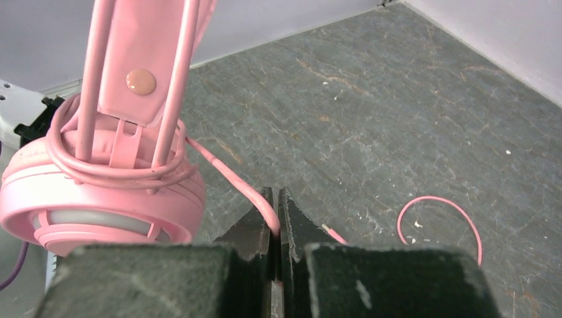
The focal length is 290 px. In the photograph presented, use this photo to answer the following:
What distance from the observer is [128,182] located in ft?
0.429

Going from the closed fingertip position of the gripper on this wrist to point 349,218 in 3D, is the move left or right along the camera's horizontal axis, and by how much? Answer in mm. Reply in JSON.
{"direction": "right", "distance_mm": 99}

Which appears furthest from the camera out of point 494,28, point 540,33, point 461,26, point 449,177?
point 461,26

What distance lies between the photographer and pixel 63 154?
4.78 inches

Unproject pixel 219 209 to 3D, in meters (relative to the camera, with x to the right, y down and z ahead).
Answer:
(-0.089, 0.073, 0.422)

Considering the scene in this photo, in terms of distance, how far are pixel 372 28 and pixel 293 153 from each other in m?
0.404

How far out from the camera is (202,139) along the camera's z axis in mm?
505

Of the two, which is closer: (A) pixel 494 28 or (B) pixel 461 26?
(A) pixel 494 28

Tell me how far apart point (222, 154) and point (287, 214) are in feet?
1.289

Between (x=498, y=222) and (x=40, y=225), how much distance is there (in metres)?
0.477

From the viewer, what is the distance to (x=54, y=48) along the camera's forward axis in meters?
0.574

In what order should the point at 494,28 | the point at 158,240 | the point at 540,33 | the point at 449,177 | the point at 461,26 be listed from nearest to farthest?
1. the point at 158,240
2. the point at 449,177
3. the point at 540,33
4. the point at 494,28
5. the point at 461,26

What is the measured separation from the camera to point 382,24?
2.205 ft

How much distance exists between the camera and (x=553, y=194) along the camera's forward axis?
395mm

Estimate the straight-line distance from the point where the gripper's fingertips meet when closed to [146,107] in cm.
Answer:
7.4

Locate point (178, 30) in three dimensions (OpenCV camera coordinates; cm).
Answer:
(-4.8, -6.1, 13.5)

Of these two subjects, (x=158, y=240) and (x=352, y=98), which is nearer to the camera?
(x=158, y=240)

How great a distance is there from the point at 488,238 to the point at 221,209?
14.29 inches

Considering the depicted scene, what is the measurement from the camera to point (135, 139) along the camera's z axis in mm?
131

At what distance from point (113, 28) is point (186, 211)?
9.2 cm

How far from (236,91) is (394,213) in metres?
0.368

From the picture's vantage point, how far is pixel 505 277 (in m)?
0.340

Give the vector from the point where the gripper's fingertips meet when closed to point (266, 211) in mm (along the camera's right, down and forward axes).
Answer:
(-3, 2, -46)

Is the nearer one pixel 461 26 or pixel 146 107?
pixel 146 107

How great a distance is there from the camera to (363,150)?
1.524 ft

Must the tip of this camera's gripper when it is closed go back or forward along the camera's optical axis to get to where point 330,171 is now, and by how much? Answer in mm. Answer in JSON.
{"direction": "forward", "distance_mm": 296}

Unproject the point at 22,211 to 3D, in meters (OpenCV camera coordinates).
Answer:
(-0.117, 0.023, 0.129)
